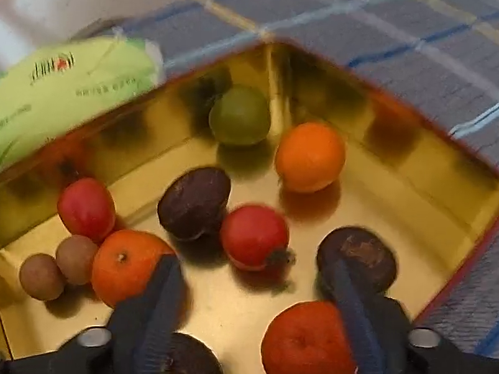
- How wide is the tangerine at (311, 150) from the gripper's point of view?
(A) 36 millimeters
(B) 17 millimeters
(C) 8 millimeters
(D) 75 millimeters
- A
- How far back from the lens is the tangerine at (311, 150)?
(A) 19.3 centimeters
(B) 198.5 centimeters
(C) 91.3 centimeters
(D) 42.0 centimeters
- A
